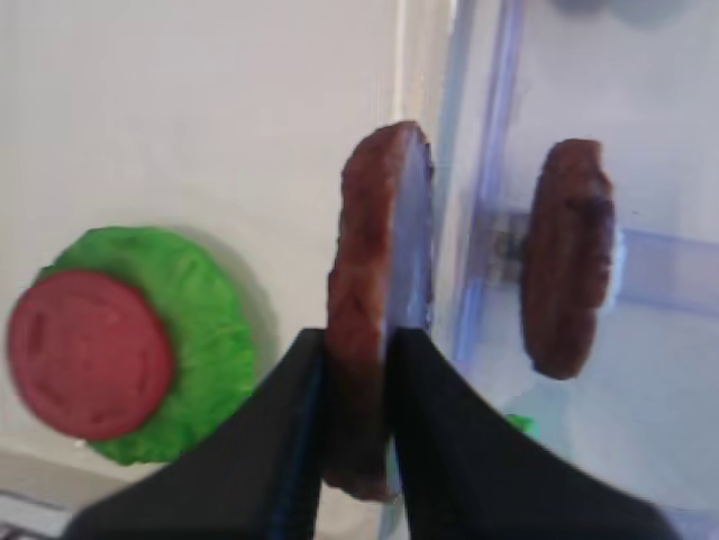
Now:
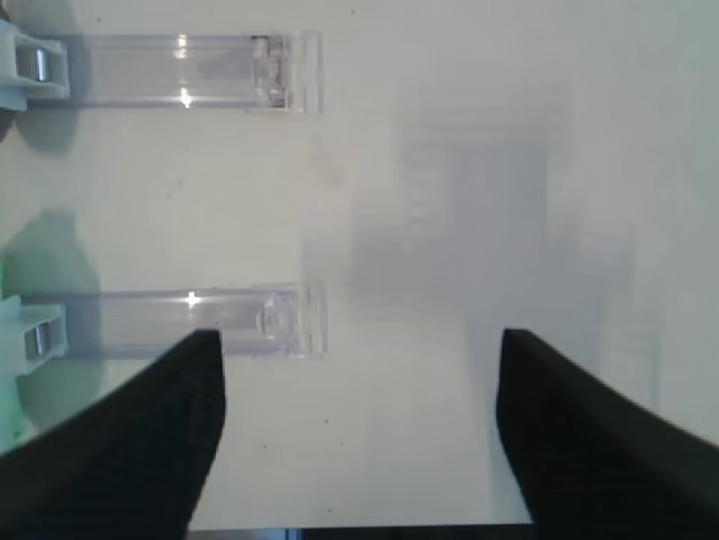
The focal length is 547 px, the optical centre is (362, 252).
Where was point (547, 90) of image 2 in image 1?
out of view
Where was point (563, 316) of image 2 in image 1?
out of view
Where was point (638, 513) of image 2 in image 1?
on the gripper
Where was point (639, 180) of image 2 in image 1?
out of view
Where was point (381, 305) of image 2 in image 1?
out of view
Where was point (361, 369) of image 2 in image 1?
out of view
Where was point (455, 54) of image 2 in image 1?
out of view
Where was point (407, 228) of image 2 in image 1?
out of view
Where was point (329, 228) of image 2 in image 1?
out of view
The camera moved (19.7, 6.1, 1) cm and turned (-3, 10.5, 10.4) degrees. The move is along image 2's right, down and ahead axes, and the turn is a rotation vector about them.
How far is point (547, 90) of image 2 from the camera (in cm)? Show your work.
Same point in image 1: out of view, so can't triangulate
Depth ~ 27.4 cm
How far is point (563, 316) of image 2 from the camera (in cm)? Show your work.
Same point in image 1: out of view, so can't triangulate
Depth ~ 28.9 cm
